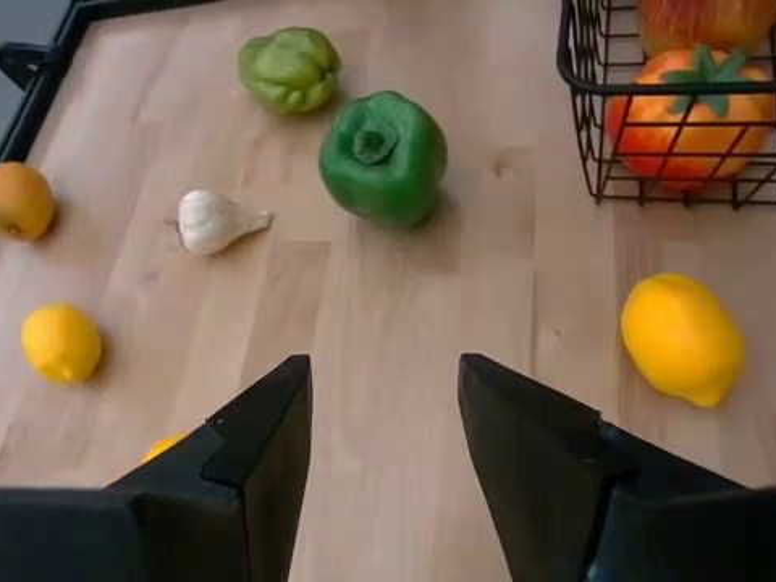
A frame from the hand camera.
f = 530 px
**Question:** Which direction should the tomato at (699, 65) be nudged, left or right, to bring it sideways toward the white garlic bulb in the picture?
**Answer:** left

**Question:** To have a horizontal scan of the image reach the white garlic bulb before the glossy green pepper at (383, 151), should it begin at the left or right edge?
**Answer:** left

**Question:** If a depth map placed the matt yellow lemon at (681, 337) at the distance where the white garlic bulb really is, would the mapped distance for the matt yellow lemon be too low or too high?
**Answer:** too high

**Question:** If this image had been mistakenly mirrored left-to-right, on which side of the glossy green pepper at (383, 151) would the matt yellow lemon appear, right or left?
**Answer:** left

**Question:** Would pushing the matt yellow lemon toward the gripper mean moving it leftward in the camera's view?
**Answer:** yes

